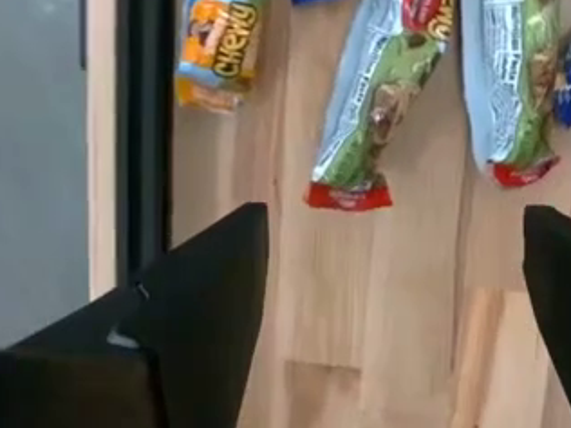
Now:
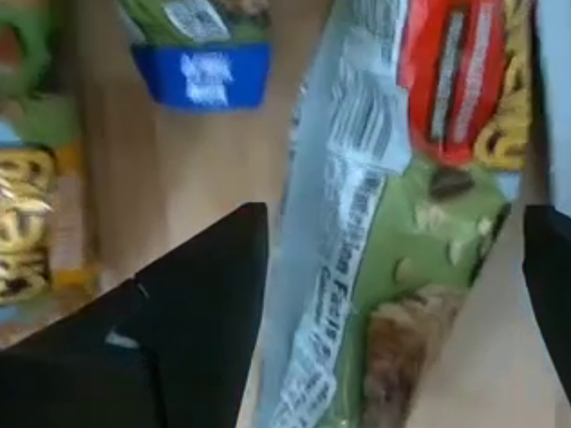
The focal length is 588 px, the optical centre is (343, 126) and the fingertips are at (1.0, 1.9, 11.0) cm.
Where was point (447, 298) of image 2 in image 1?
[408, 86]
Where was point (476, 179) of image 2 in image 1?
[427, 40]
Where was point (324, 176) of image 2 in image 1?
[364, 37]
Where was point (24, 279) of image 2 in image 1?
[232, 64]
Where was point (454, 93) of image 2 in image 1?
[420, 1]
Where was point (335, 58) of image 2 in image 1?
out of view
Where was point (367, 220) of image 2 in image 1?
[380, 52]
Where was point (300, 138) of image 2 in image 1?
[356, 23]
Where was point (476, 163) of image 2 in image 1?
[428, 33]
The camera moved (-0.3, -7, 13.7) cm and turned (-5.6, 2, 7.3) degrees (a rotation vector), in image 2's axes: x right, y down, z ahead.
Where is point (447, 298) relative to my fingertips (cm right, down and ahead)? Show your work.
Same point in image 1: (408, 86)
Lens distortion: small
Corrected for the turn = (408, 86) rotated by (5.6, -2, -7.3) degrees = (379, 21)
Parallax in y = 21 - 298 = -277 px
Pixels from centre = 21 - 126 = -105 px
Depth = (focal length * move down - pixels from centre * move ahead) / parallax = (588 * (-7) - (-105) * 13.7) / (-277) = (-4116 - (-1438.5)) / (-277) = -2677.5 / (-277) = 9.7 cm
Right of the camera = (x - centre x) * depth / focal length = (447 - 343) * 9.7 / 588 = 1.7 cm
Down from the camera = (y - centre y) * depth / focal length = (298 - 126) * 9.7 / 588 = 2.8 cm
Offset = (right, down, depth) - fingertips = (1.7, 2.8, 9.7) - (1.0, 1.9, 11.0) = (0.7, 0.9, -1.3) cm
Is that point where the fingertips would close? yes
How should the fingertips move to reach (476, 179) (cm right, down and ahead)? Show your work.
Same point in image 1: (427, 40)
Lens distortion: small
Corrected for the turn = (427, 40) rotated by (5.6, -2, -7.3) degrees = (392, -28)
Parallax in y = -28 - 179 = -207 px
Pixels from centre = -28 - 126 = -154 px
Depth = (focal length * move down - pixels from centre * move ahead) / parallax = (588 * (-7) - (-154) * 13.7) / (-207) = (-4116 - (-2109.8)) / (-207) = -2006.2 / (-207) = 9.7 cm
Right of the camera = (x - centre x) * depth / focal length = (476 - 343) * 9.7 / 588 = 2.2 cm
Down from the camera = (y - centre y) * depth / focal length = (179 - 126) * 9.7 / 588 = 0.9 cm
Offset = (right, down, depth) - fingertips = (2.2, 0.9, 9.7) - (1.0, 1.9, 11.0) = (1.2, -1.0, -1.3) cm
Is that point where the fingertips would close? maybe
